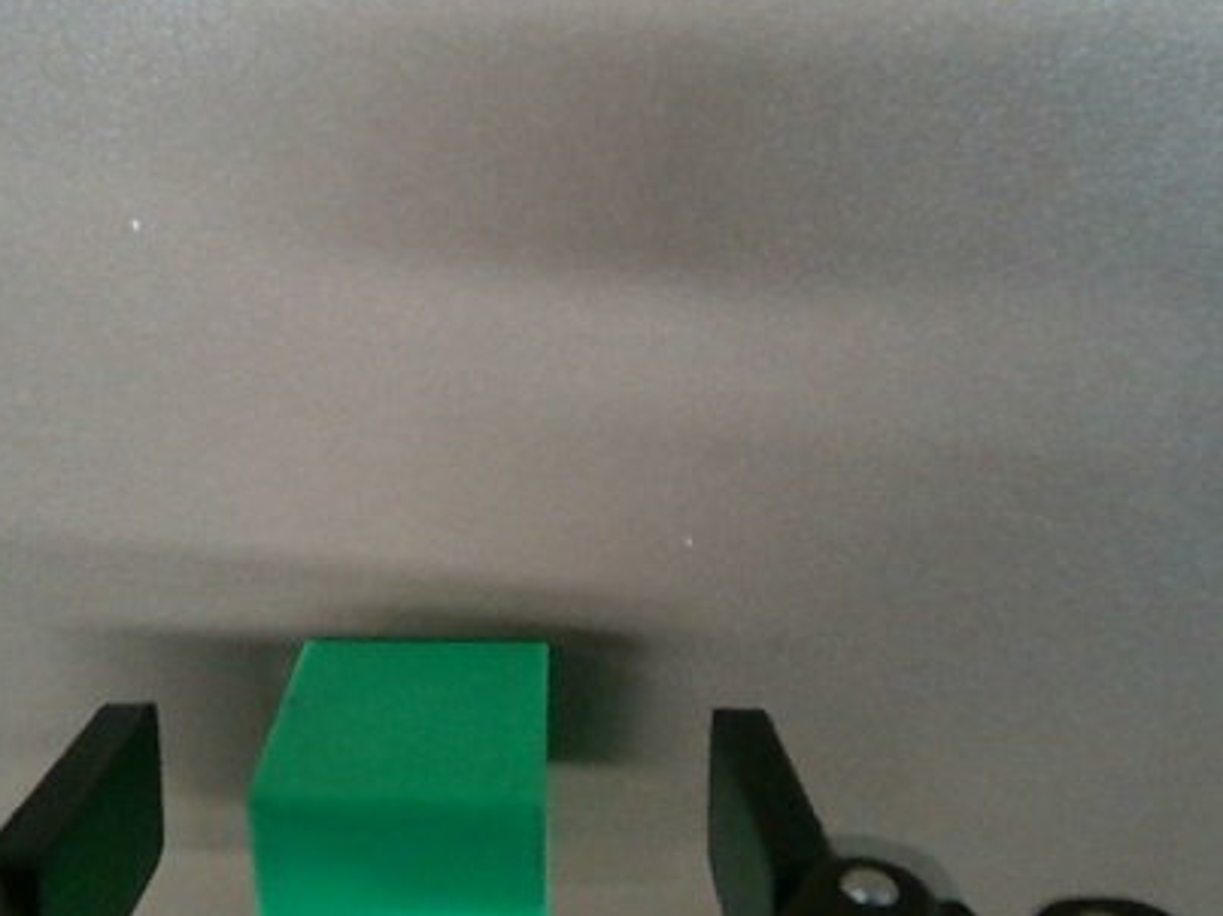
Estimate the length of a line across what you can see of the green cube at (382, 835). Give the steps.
True span: about 3.5 cm
Edges: (250, 837), (548, 834)
Span in the image = sqrt((548 - 250)^2 + (837 - 834)^2) = 298 px
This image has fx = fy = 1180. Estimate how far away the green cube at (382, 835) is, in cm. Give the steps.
Depth = focal length * true span / span in the image = 1180 * 3.5 / 298 = 13.9 cm
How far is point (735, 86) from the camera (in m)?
0.14
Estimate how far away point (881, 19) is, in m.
0.14
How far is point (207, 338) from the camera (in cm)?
15.5
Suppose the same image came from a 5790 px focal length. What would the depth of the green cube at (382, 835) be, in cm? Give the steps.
Depth = focal length * true span / span in the image = 5790 * 3.5 / 298 = 68.0 cm
